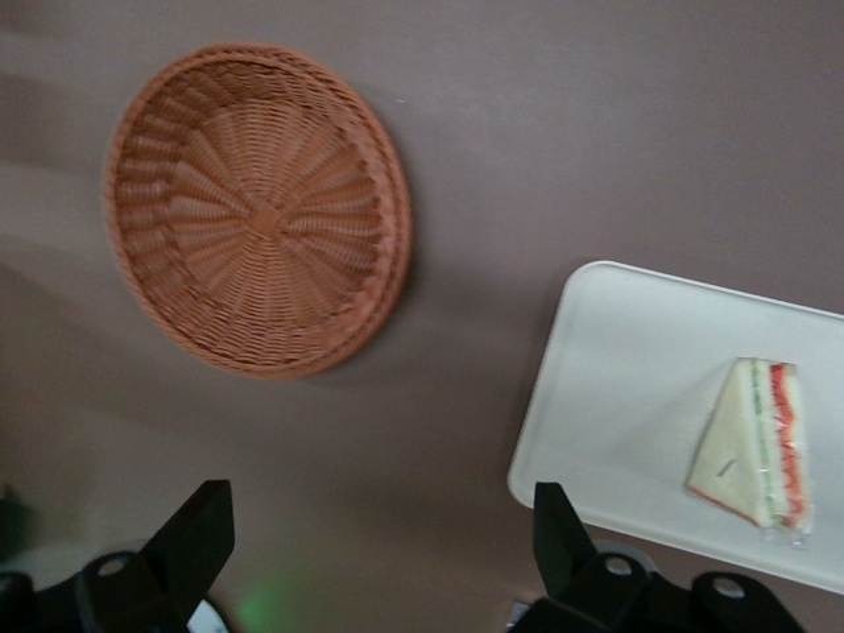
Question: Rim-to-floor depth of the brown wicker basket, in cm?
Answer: approx. 5 centimeters

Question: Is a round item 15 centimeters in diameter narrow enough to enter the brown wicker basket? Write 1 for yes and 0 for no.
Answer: 1

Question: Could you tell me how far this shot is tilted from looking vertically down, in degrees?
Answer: approx. 18°

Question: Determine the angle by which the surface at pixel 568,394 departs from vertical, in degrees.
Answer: approx. 90°

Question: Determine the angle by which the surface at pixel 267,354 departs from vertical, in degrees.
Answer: approx. 32°

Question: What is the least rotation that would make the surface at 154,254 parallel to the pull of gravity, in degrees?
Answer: approx. 34°

